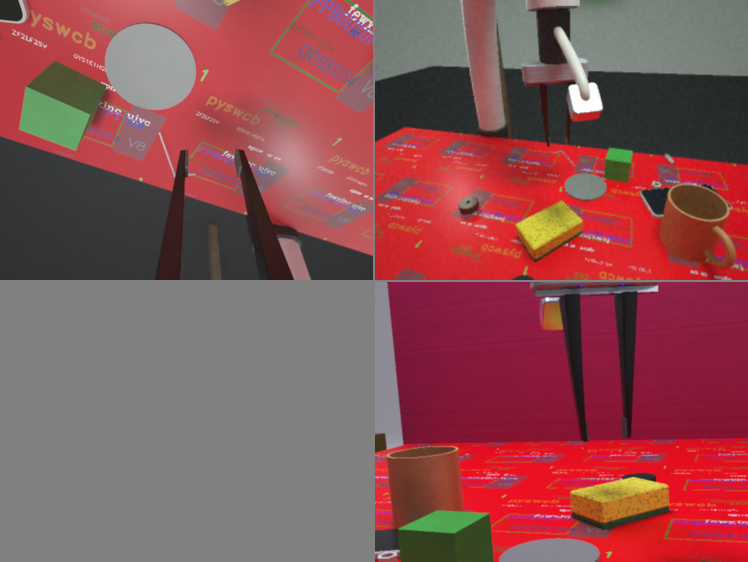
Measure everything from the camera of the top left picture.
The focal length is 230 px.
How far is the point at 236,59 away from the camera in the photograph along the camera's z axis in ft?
0.717

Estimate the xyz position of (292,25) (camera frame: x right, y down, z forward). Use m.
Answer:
(0.090, -0.097, 0.198)

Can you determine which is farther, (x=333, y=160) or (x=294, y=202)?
(x=294, y=202)

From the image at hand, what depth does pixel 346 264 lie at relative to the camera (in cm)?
224.8

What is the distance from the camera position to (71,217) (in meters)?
1.778

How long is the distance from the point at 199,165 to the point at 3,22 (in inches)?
9.86

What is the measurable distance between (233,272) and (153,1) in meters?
2.756

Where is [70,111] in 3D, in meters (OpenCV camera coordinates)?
(-0.100, -0.024, 0.199)

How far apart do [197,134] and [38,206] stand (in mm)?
1839

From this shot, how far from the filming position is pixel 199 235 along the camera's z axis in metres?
1.929

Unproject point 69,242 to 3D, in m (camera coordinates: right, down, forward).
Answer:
(-1.037, 0.910, 2.061)

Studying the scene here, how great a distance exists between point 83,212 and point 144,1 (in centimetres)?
181.8

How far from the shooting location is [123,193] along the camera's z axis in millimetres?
1560

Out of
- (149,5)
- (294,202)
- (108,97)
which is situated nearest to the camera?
(149,5)

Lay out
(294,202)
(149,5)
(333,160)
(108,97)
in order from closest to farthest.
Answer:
(149,5) → (108,97) → (333,160) → (294,202)

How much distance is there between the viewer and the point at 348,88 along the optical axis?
23.6 cm

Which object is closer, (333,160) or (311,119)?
(311,119)

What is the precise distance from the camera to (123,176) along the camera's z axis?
1440 millimetres

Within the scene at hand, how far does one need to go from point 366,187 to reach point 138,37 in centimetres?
37.0

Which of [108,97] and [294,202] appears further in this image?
[294,202]

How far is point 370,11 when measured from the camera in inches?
7.47

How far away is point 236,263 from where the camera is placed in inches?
89.98

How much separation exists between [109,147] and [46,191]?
5.100 feet
